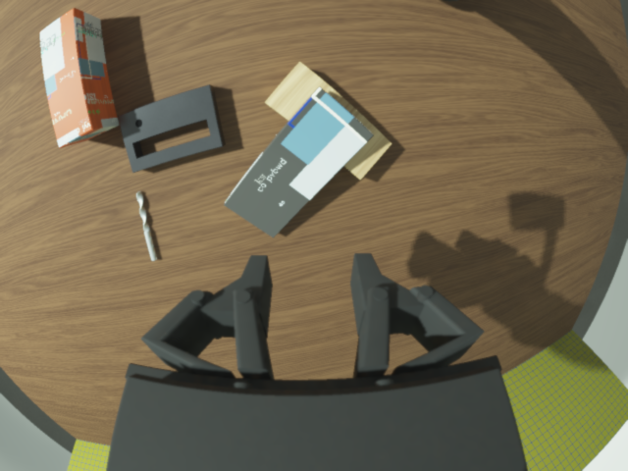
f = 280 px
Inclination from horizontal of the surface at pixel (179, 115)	0 degrees
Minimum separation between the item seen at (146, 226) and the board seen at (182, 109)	1.7 cm
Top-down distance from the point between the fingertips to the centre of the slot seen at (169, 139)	9.2 cm
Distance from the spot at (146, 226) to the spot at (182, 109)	9.4 cm
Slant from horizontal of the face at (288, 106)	0 degrees
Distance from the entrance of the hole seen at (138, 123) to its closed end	0.4 cm
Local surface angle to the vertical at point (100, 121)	0 degrees
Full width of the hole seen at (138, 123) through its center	0.6 cm
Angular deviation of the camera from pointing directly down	27 degrees
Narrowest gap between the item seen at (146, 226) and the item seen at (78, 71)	5.3 cm
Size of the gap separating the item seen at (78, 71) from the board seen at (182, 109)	0.7 cm
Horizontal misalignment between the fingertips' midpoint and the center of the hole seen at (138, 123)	11.8 cm
